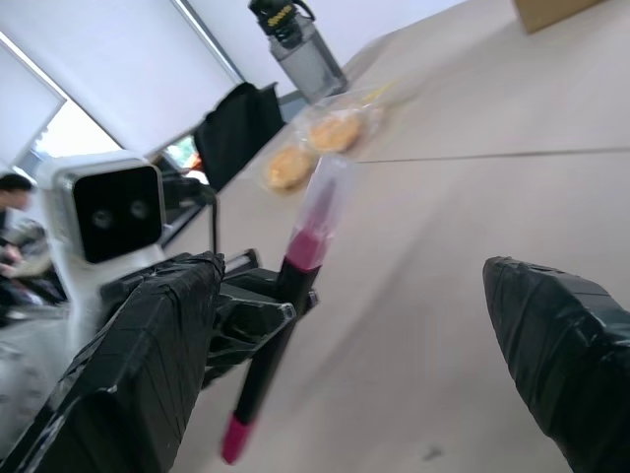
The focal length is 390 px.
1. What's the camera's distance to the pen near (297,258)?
131 millimeters
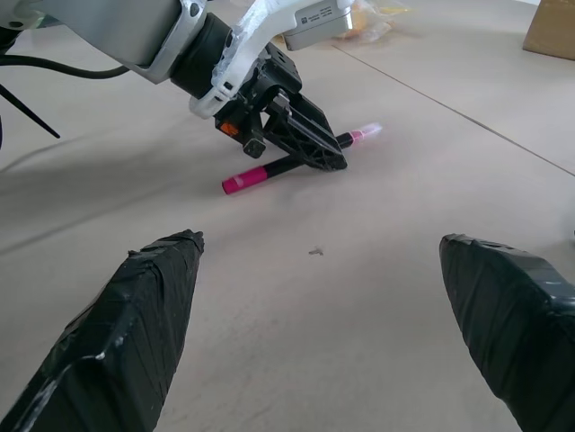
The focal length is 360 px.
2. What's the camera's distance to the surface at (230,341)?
172 millimeters
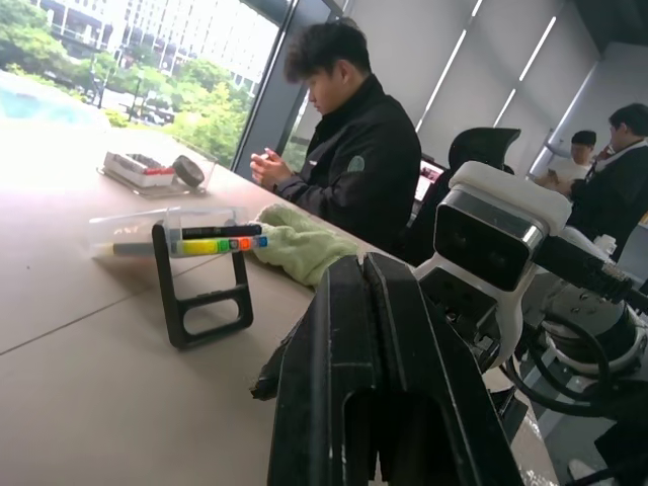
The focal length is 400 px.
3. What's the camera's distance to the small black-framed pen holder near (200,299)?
312 millimeters
